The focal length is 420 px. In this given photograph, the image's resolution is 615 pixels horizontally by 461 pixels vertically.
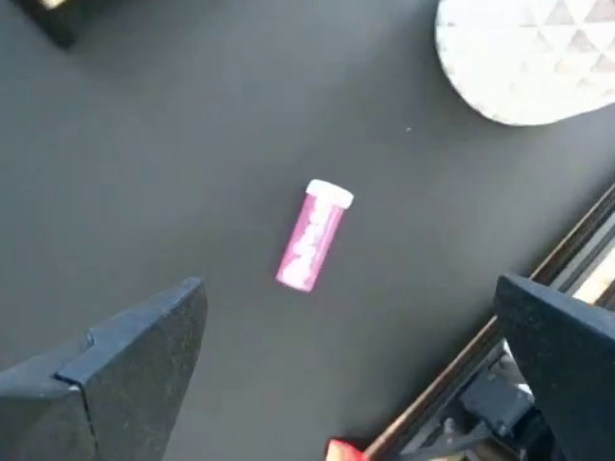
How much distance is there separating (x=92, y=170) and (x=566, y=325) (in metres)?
0.243

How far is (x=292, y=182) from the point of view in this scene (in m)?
0.266

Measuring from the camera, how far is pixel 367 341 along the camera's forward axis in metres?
0.278

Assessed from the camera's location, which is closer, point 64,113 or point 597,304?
point 64,113

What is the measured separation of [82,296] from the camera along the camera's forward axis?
24.3 centimetres

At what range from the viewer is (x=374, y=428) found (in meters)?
0.281

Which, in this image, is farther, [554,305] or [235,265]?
[235,265]

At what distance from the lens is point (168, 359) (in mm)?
87

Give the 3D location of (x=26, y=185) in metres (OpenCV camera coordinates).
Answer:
(-0.155, -0.025, 0.236)

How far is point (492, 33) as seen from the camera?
0.234m

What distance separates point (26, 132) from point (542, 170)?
33.7cm

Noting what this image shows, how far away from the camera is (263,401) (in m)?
0.265

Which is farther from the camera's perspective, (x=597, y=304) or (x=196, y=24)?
(x=597, y=304)

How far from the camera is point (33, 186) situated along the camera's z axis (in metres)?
0.237

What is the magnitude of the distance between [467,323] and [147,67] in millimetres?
266

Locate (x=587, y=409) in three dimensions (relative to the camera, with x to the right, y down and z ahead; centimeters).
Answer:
(5.2, 3.3, 7.5)

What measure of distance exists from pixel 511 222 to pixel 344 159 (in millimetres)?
134
